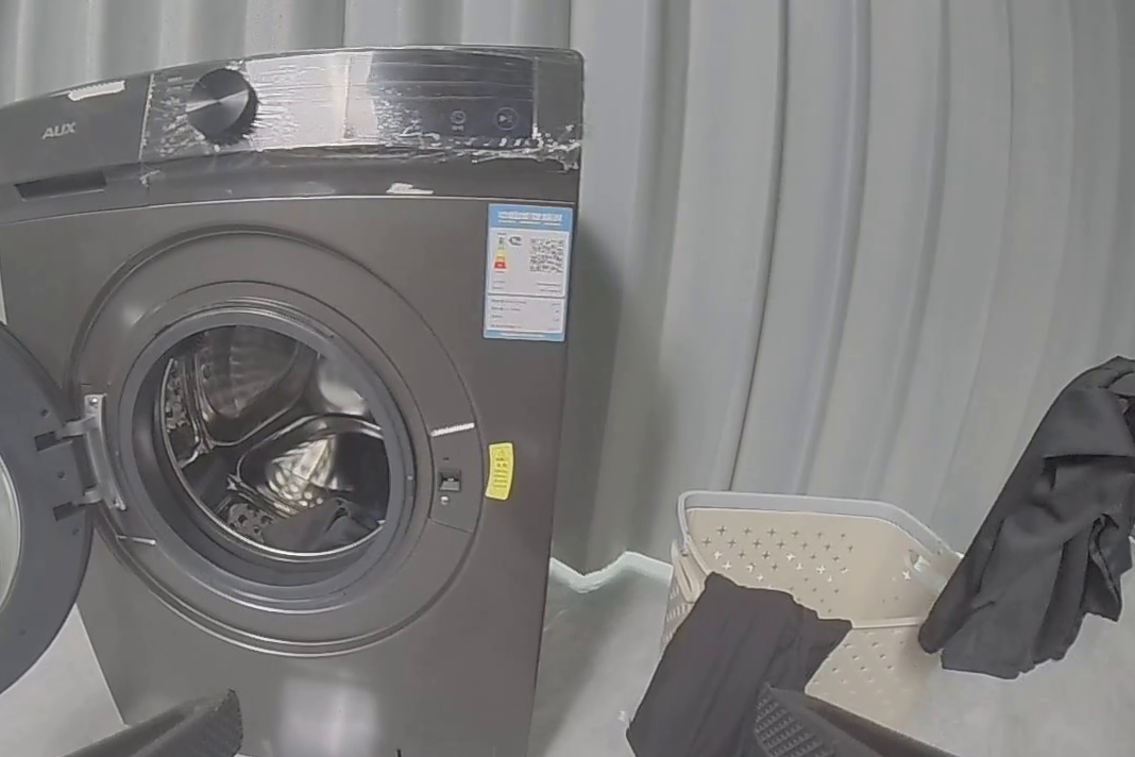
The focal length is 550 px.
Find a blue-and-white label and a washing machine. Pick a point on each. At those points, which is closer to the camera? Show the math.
Blue-and-white label: at (526, 238), depth ≈ 43.2 cm
Washing machine: at (265, 398), depth ≈ 82.0 cm
Comparison: 43.2 < 82.0
Closer to the camera: blue-and-white label
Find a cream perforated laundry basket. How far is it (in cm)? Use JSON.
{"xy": [874, 568], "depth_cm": 73.6}
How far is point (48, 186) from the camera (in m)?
0.426
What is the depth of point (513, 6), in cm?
78.7
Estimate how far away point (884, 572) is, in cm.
71.9
